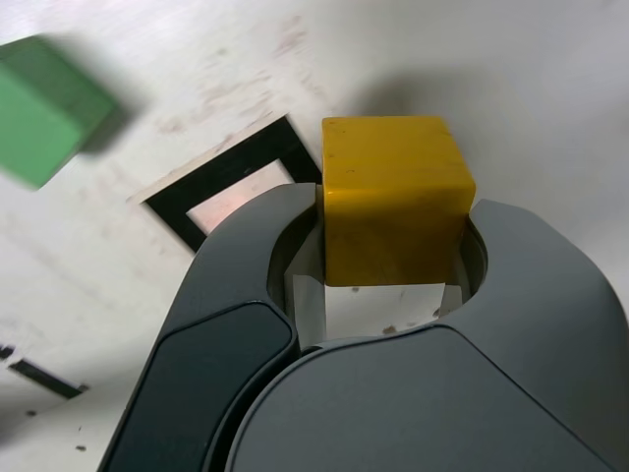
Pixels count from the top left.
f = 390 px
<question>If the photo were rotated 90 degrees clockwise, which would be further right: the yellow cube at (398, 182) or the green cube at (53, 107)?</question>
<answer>the green cube</answer>
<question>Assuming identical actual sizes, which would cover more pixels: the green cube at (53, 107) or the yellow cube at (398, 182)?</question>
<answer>the yellow cube</answer>
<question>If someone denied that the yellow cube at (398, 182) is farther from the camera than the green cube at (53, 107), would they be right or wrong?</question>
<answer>right</answer>
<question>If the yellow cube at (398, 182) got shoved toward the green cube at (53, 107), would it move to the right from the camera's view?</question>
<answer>no</answer>
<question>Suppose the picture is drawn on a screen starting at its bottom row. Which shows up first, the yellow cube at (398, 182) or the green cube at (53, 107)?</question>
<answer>the yellow cube</answer>
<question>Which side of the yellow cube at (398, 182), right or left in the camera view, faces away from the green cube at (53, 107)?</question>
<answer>right</answer>
